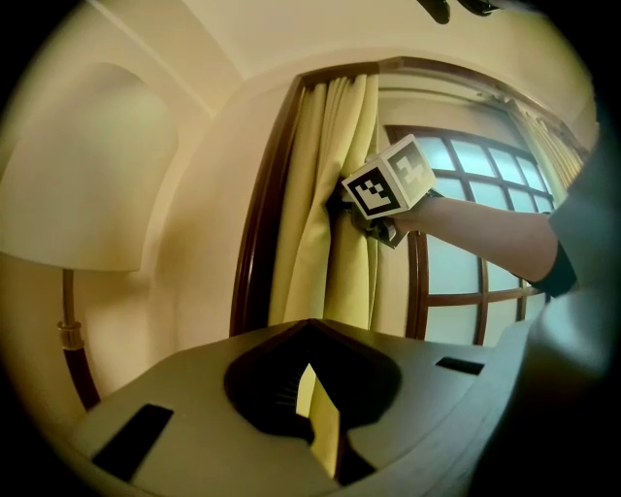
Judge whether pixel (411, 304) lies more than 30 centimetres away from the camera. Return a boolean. true
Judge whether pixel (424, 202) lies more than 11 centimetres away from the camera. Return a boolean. true
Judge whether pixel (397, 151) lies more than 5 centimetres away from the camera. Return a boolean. true
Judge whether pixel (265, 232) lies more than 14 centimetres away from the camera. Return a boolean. true
